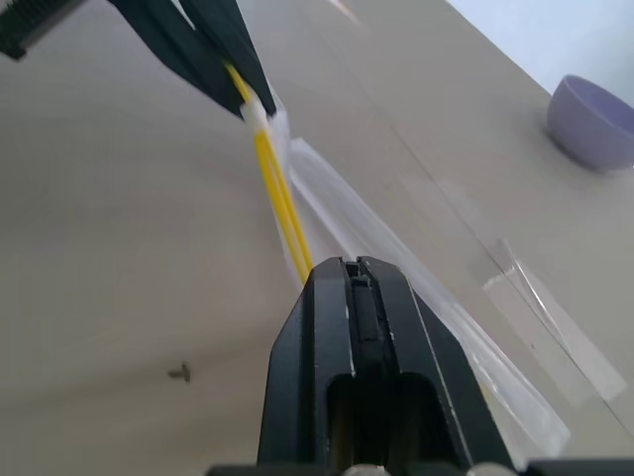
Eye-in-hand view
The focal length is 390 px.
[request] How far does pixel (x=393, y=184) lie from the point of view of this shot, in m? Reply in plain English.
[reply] In camera coordinates, pixel (x=393, y=184) has a depth of 0.262 m.
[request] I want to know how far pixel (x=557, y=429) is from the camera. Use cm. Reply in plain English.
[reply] The distance between the lens and pixel (x=557, y=429) is 18.0 cm.
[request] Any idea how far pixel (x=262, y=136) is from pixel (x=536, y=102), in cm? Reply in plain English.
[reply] Pixel (x=262, y=136) and pixel (x=536, y=102) sit about 52.8 cm from each other.
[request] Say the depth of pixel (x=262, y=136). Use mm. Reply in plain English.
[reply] From the viewpoint of this photo, pixel (x=262, y=136) is 140 mm away.
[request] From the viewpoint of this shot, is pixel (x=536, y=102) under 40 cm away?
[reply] no
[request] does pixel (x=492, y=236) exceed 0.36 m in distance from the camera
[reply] no
